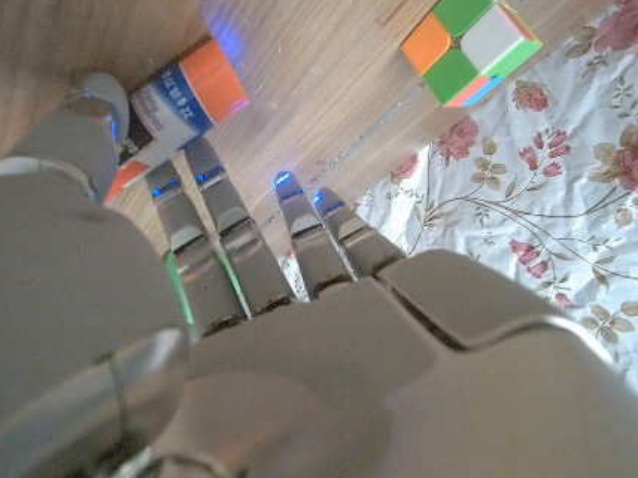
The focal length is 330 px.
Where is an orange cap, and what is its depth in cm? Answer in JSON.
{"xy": [207, 69], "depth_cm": 12.9}
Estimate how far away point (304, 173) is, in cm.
34.3
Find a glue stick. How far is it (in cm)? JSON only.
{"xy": [194, 94], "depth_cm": 13.0}
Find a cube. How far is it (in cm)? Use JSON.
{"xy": [473, 42], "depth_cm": 18.9}
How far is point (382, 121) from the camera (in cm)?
32.8
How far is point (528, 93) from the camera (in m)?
0.457
